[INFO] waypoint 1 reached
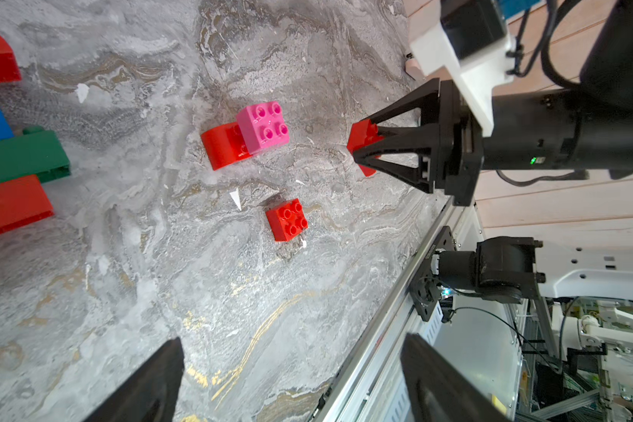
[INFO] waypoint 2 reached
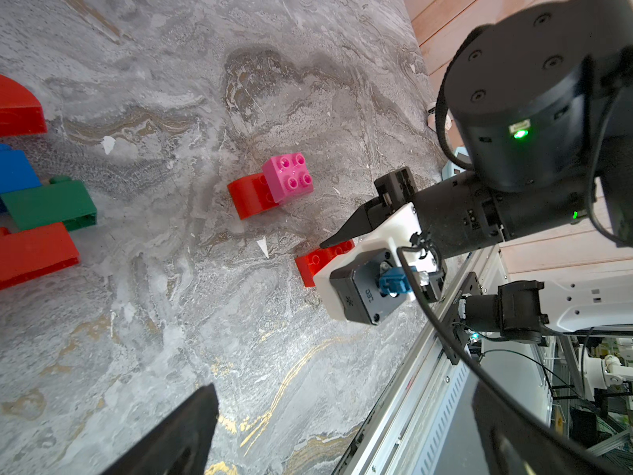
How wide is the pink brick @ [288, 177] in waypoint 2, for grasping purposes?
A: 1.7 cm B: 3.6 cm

B

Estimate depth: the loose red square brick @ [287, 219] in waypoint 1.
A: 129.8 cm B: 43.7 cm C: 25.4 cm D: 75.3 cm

C

